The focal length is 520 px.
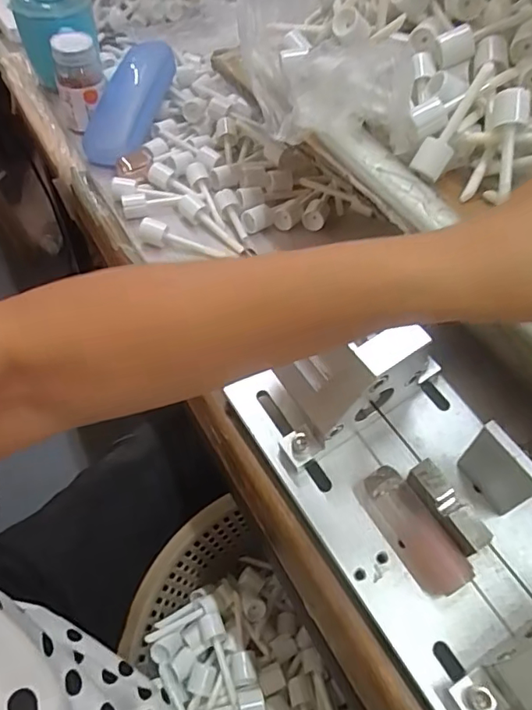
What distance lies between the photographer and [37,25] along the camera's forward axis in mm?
552

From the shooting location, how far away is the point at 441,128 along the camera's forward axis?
1.082ft

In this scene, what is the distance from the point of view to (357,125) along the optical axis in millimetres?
357

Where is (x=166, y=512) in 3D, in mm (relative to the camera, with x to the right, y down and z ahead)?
(-91, 143, 470)

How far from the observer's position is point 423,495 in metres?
0.270

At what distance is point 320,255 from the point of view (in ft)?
0.632

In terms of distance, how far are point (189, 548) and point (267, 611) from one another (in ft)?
0.323

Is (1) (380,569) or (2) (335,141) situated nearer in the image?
(1) (380,569)

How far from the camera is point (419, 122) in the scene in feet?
1.070

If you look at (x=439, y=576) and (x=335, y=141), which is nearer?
(x=439, y=576)

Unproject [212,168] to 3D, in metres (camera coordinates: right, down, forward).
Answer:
(-0.051, -0.178, 0.492)

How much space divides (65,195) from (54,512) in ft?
0.986

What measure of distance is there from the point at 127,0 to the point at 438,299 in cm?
70.1

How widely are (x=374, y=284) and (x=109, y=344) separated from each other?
10.6cm

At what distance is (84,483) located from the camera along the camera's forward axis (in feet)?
1.560

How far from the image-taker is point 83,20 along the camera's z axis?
54.3cm

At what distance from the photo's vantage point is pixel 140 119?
0.513 metres

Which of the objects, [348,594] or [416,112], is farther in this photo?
[416,112]

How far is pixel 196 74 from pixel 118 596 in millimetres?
533

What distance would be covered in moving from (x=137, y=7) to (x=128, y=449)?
1.808 feet

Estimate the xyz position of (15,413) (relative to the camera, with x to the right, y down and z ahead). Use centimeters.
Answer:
(-10.6, 2.5, 22.0)

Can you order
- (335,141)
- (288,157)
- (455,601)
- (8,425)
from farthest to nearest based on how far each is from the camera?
(288,157) → (335,141) → (455,601) → (8,425)

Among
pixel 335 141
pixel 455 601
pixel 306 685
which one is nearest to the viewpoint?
pixel 455 601
